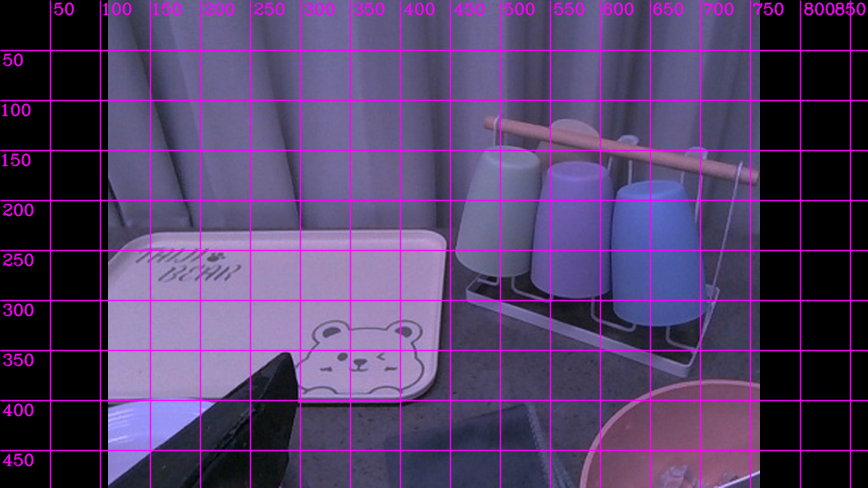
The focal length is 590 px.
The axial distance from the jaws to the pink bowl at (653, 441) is 186mm.
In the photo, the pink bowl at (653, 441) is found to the right of the gripper.
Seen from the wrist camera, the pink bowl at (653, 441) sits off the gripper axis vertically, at 236mm down.
